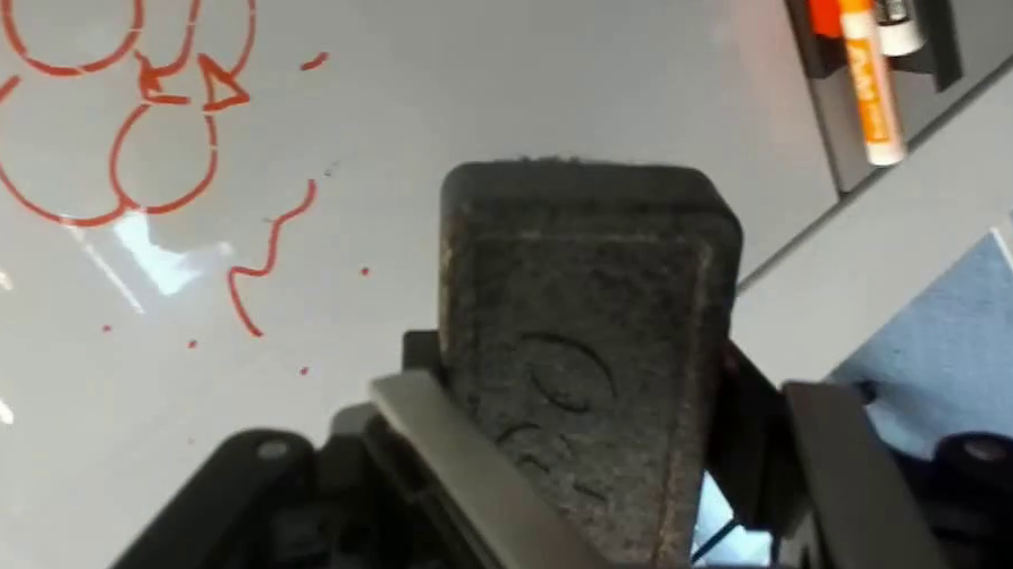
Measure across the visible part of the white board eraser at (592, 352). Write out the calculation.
Actual span ≈ 4.9 cm
Edge pixels: (439, 321), (720, 379)
Apparent span = √((720 − 439)² + (379 − 321)²) = 287 px
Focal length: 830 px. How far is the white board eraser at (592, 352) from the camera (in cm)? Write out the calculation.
Depth = focal length × actual span ÷ apparent span = 830 × 4.9 ÷ 287 = 14.2 cm
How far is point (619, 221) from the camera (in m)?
0.133
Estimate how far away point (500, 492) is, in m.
0.097
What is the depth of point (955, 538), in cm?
9.1
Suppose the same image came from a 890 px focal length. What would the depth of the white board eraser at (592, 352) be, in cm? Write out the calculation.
Depth = focal length × actual span ÷ apparent span = 890 × 4.9 ÷ 287 = 15.2 cm
